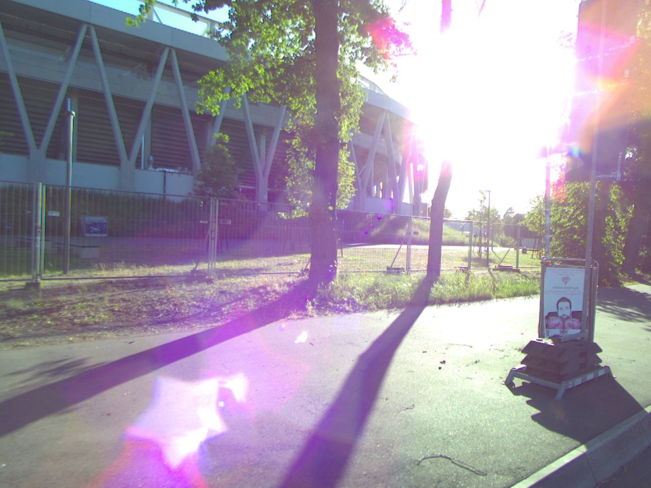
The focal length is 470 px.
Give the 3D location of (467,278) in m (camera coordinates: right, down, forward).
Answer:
(3.90, 0.91, 12.73)

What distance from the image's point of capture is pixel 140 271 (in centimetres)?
1281

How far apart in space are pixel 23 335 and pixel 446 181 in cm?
1004

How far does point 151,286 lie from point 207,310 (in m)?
2.75

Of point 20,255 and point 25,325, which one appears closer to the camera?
point 25,325

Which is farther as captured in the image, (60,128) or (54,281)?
(60,128)

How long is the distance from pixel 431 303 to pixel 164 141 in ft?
209

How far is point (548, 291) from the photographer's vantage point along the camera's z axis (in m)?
5.60

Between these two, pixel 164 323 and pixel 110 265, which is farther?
pixel 110 265

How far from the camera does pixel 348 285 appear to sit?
10244 millimetres

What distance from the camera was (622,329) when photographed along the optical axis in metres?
7.25

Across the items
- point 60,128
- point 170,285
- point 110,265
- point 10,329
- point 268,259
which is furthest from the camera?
point 60,128

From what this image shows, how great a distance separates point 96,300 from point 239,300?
227cm

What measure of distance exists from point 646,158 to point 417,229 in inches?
406

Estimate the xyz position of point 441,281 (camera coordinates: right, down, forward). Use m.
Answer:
(3.00, 0.93, 12.04)

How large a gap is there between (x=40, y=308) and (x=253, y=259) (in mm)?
12824

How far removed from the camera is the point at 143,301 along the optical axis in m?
8.01

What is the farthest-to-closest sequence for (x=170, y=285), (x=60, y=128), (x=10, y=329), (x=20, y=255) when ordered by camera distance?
(x=60, y=128) → (x=20, y=255) → (x=170, y=285) → (x=10, y=329)

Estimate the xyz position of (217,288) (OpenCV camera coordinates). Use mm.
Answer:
(-2188, 862, 9658)

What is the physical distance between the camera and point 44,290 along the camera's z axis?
333 inches

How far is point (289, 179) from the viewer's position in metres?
9.40

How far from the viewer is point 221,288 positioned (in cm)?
942

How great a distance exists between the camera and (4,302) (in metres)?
7.18
